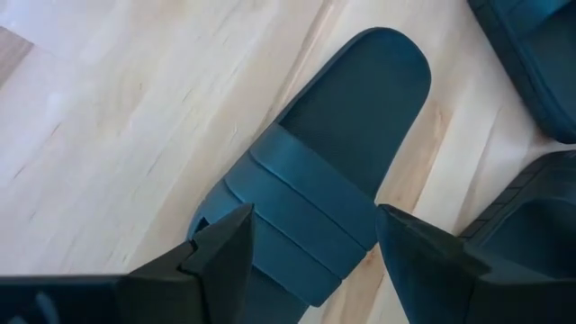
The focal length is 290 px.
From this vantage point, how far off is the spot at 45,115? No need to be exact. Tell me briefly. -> I'd say 18 cm.
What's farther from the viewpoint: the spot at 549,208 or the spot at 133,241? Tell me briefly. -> The spot at 549,208, by depth.
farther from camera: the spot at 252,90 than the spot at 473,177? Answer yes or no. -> No
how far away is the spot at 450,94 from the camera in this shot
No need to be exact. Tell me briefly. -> Approximately 26 cm.
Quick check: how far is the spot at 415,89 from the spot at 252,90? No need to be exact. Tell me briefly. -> 12 cm
